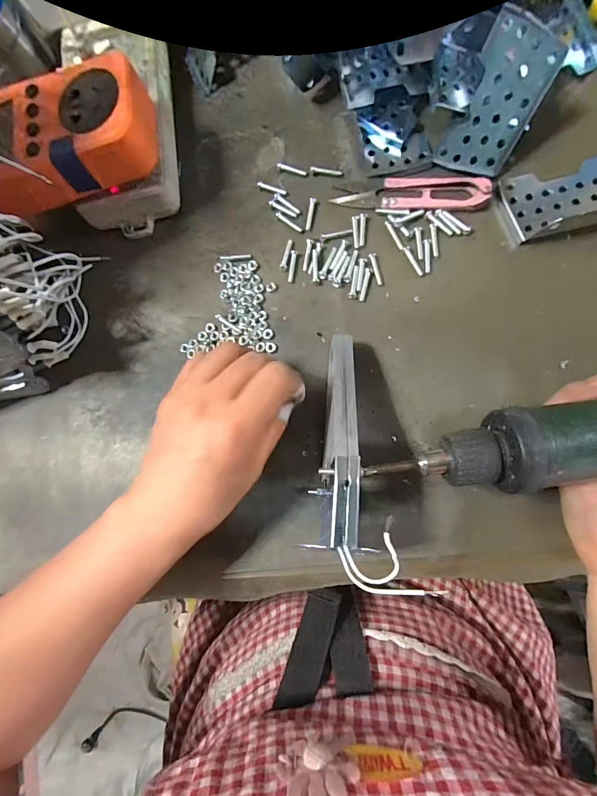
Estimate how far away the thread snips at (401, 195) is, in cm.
25.4
